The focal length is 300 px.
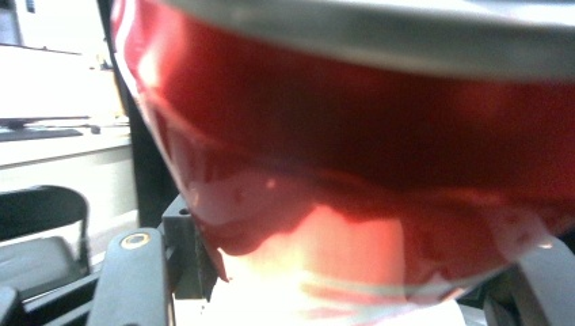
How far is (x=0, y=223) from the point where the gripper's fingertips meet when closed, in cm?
104.7

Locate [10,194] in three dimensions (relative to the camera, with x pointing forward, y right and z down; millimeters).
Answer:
(770, -731, 83)

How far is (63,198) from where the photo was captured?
34.29 inches

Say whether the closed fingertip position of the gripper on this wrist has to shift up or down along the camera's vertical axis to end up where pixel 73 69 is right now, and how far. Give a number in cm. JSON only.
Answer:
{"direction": "up", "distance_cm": 55.3}

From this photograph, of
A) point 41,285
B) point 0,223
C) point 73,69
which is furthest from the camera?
point 73,69

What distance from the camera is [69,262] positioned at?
3.424 ft

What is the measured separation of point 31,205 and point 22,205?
0.066 feet

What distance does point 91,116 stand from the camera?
1.775 metres

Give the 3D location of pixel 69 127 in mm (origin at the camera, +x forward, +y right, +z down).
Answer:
(1608, -1200, -200)

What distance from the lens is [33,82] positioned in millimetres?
1582

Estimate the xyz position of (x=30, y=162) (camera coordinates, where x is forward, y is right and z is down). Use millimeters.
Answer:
(1351, -1190, -5)

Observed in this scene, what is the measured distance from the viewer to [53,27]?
1.753 meters

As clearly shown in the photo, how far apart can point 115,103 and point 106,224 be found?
2.496 ft

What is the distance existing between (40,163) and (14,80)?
1.711 ft

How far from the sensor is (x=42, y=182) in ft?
4.631

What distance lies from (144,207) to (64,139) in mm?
524

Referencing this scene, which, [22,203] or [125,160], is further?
[125,160]

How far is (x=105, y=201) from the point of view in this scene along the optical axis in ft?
5.638

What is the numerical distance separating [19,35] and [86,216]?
147.9 centimetres

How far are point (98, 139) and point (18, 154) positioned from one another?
351 millimetres

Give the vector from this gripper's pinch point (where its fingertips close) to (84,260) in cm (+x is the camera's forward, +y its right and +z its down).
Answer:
(93.3, -73.7, 33.9)

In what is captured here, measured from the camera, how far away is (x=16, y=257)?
1050 millimetres

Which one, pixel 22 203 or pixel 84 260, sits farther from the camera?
pixel 84 260

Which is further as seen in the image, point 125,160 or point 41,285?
point 125,160

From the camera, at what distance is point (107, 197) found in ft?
5.677

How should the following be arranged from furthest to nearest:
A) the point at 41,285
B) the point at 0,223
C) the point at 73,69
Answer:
the point at 73,69 > the point at 41,285 > the point at 0,223
